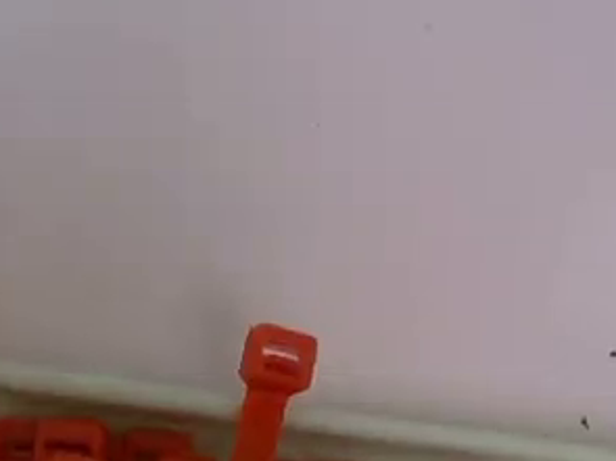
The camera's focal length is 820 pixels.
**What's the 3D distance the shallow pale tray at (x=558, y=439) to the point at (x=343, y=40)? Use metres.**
about 0.077m

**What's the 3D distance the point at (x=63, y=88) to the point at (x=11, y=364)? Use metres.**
about 0.047m

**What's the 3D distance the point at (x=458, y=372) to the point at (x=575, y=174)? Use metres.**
about 0.042m

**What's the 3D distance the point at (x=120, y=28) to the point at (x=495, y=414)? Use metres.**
about 0.089m

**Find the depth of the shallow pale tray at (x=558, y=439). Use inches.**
about 5.2in

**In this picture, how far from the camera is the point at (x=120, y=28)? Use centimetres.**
about 13.8cm

